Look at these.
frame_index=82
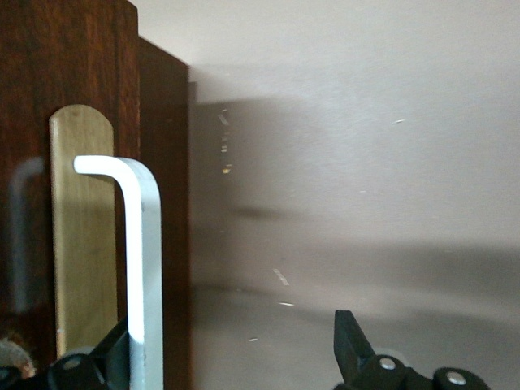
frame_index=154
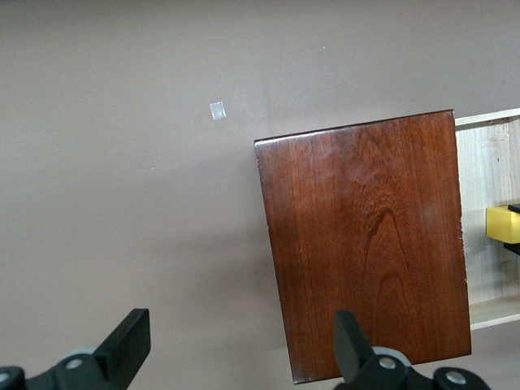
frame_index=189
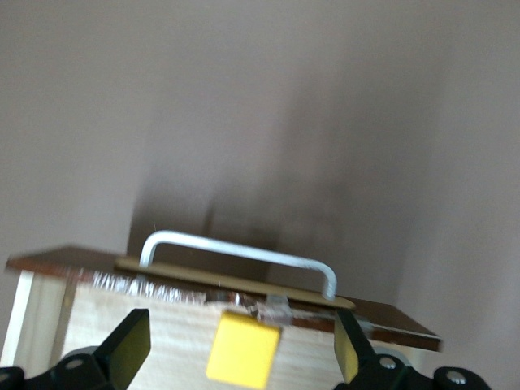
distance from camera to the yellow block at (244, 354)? 254 mm
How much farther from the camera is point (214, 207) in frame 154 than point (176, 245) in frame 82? 348 mm
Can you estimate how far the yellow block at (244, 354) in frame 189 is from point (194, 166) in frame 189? 232 mm
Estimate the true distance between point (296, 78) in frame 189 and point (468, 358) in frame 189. 445 mm
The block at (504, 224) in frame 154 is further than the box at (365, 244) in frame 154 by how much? 67 mm
